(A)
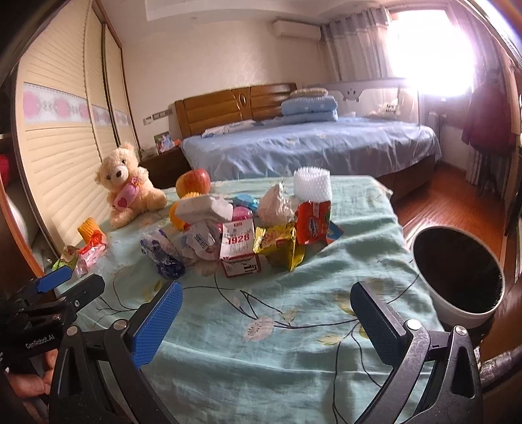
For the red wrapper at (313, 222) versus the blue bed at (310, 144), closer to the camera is the red wrapper.
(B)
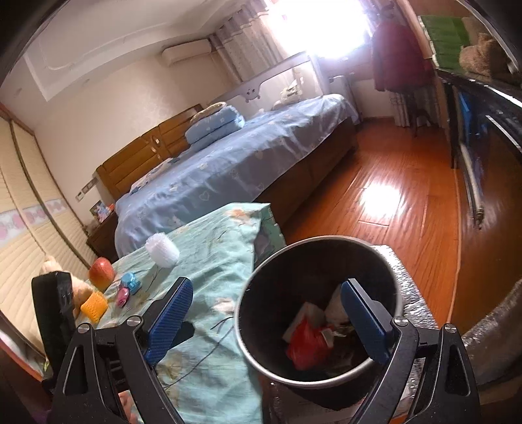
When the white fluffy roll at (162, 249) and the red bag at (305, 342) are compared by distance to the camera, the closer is the red bag.
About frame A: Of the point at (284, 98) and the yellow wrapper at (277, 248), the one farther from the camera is the point at (284, 98).
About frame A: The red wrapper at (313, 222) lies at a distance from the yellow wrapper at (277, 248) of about 6 cm.
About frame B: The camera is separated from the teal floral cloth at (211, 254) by 33 cm.
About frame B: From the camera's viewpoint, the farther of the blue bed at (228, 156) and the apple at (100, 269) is the blue bed.
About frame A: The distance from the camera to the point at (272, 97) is 245 cm.
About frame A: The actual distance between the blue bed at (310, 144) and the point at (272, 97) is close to 229 cm.
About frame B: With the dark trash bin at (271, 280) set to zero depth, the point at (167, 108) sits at 199 cm.
